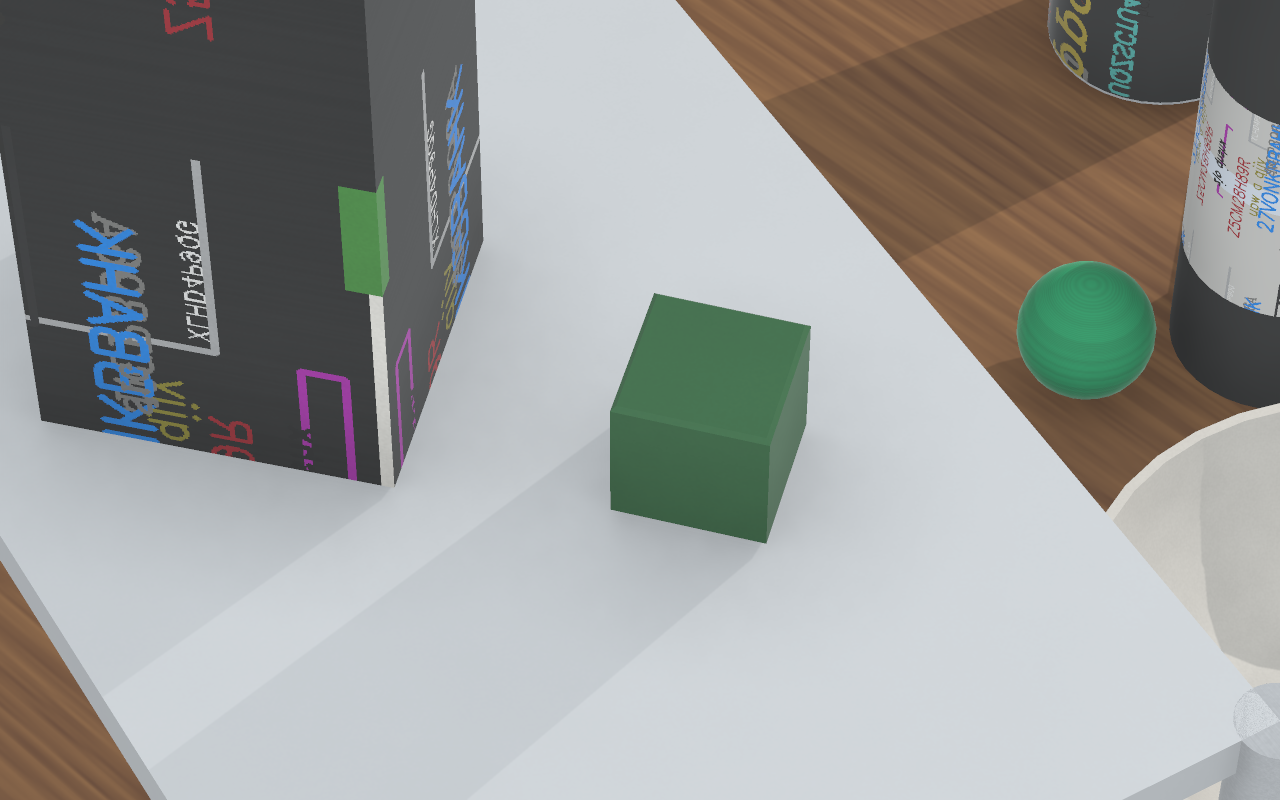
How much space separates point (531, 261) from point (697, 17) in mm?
452

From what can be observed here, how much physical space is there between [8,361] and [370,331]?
99 millimetres

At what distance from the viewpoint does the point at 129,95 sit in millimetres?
847

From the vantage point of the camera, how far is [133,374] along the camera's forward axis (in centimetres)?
91.0

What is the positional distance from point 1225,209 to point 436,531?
1.316 feet

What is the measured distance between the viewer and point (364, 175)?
848 mm

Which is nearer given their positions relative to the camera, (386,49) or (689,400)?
(386,49)

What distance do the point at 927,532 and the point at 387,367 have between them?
0.115m

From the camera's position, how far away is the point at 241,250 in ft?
2.865

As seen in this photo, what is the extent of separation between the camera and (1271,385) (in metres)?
1.290

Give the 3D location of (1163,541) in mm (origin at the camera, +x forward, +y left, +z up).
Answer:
(1228, -143, -39)

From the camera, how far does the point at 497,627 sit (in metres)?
0.896

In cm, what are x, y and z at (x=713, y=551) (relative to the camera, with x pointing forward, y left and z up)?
(90.8, -1.5, -3.1)

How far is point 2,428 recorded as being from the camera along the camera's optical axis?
0.929 m

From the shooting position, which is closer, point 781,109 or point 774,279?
point 774,279

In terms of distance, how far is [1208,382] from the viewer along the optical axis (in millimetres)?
1301

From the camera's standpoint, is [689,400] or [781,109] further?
[781,109]

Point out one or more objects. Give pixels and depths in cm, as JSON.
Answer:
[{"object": "block", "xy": [709, 417], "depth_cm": 88.9}]
